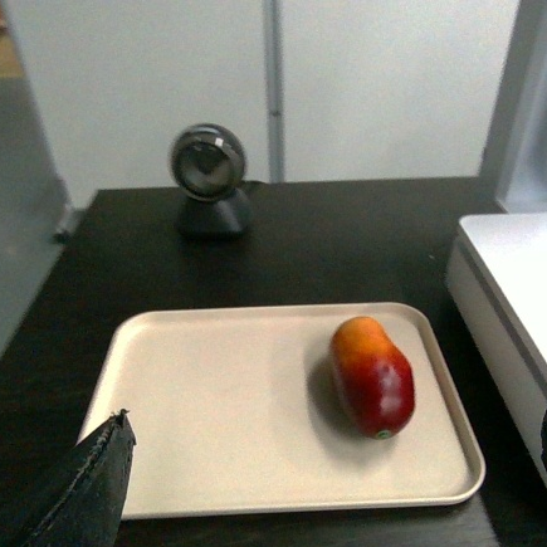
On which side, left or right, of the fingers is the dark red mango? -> right
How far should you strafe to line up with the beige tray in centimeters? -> left by 5.9
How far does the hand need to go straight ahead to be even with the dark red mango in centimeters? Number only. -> 22.5
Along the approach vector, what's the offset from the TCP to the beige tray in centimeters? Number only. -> 24.0
